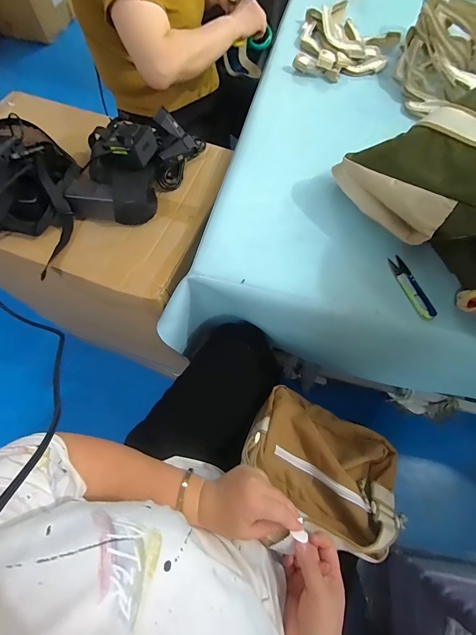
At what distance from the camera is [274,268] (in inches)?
19.88

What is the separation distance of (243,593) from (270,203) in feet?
1.74

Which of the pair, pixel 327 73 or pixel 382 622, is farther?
pixel 382 622

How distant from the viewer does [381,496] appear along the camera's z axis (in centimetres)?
51.4

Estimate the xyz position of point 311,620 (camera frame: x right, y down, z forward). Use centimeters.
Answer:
(8.1, 33.2, 33.3)

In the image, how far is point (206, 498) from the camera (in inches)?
14.74

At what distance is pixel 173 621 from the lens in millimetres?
231

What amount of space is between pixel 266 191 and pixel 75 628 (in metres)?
0.58

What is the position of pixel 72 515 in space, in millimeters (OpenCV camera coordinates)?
(-139, 166, 254)

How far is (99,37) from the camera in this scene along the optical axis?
0.72m

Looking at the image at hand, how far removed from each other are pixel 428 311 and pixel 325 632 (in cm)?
41.9

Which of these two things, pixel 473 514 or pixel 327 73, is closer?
pixel 327 73

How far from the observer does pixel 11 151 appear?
535 millimetres

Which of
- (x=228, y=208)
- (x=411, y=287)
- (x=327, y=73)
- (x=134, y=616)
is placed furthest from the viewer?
(x=327, y=73)

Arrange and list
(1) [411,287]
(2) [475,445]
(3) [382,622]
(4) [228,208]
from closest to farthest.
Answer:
(1) [411,287]
(4) [228,208]
(3) [382,622]
(2) [475,445]

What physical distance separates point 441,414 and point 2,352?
1.66 metres

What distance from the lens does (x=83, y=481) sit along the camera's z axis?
0.35 meters

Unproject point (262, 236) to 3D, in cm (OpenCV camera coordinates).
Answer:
(4.1, -13.9, 52.0)

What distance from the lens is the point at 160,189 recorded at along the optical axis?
2.082 ft

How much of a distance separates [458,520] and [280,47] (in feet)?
5.37

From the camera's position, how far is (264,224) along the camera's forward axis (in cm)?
52.8

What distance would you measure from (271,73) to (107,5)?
366 millimetres
